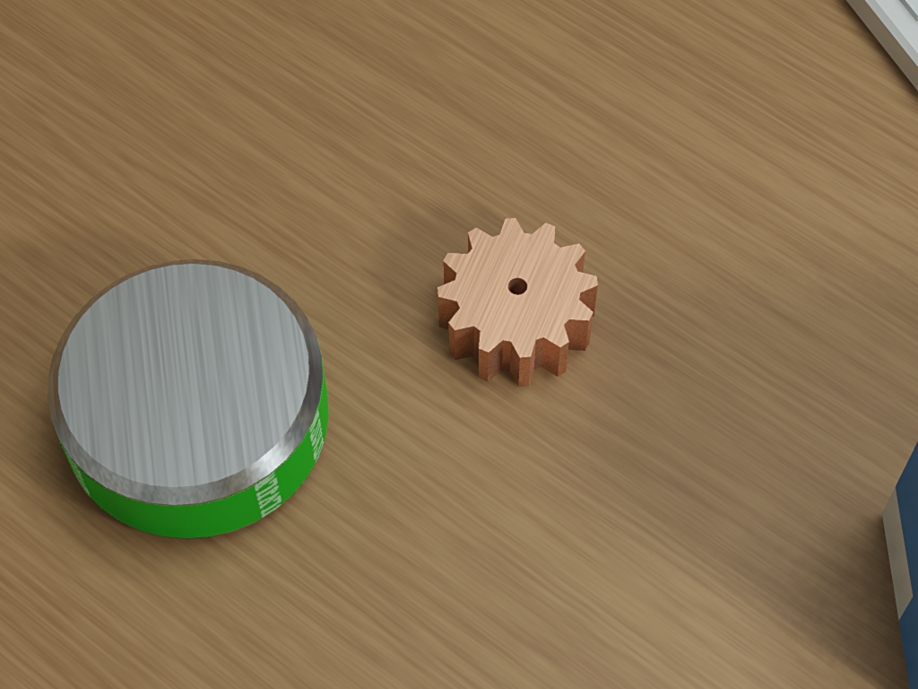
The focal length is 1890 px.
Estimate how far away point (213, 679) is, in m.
0.570
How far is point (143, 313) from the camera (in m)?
0.589
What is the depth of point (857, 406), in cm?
61.2
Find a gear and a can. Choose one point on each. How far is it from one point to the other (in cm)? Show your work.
Gear: at (516, 301), depth ≈ 60.7 cm
Can: at (189, 398), depth ≈ 57.5 cm
Offset in the image plane ≈ 10.5 cm
Depth offset = 60.7 − 57.5 = 3.2 cm
Distance = √(offset in the image plane² + depth offset²) = √(10.5² + 3.2²) = 11.0 cm
